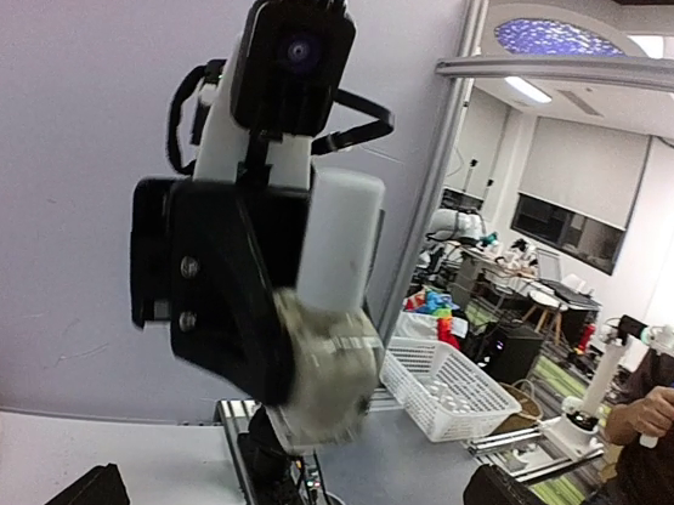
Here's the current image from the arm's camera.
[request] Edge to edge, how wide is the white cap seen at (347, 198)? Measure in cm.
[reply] 1.5
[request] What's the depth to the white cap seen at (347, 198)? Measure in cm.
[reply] 8.2
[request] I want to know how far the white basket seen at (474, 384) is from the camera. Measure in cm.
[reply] 98.1
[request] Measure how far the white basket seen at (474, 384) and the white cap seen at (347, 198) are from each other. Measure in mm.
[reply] 1038
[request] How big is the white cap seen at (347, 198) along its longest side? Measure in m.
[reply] 0.030
